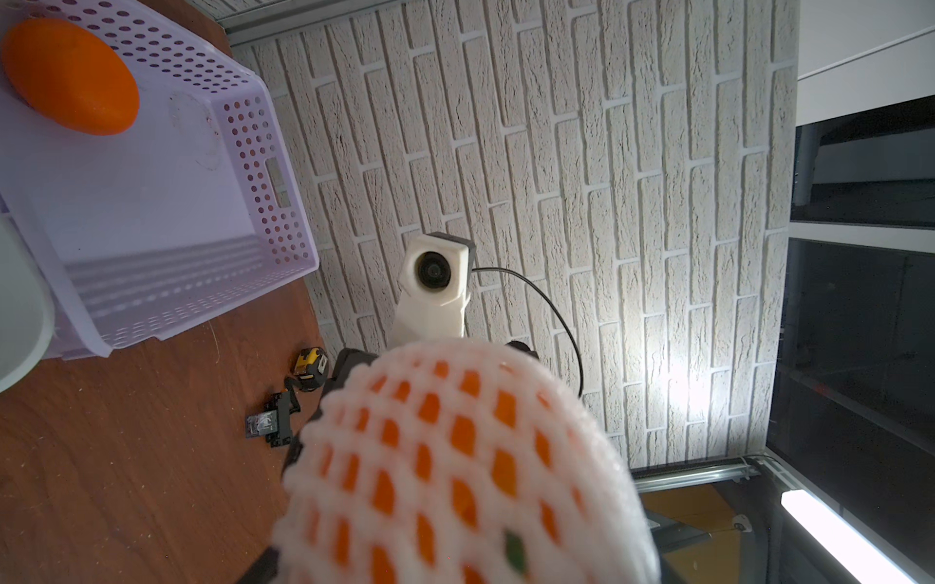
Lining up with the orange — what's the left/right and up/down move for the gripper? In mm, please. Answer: left: 286, up: 106
